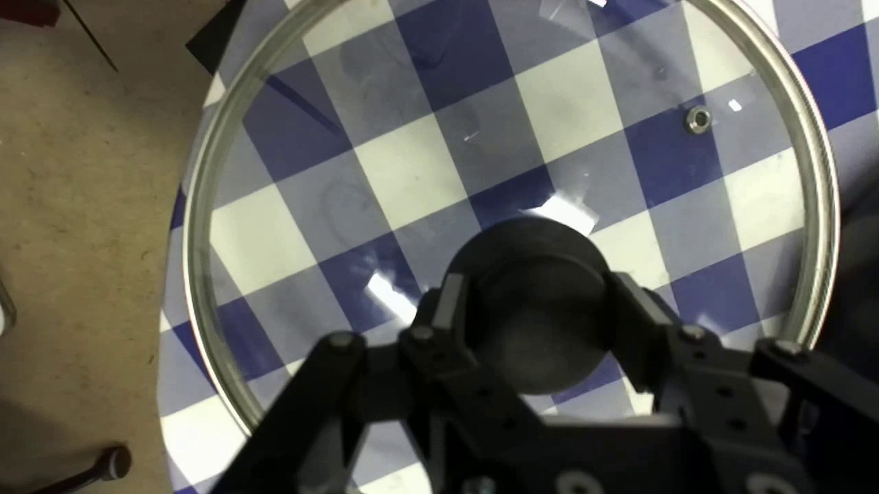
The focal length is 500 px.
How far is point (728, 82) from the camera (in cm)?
23.7
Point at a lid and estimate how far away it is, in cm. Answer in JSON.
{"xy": [426, 119], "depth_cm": 23.0}
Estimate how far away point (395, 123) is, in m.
0.230
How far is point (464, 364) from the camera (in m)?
0.108
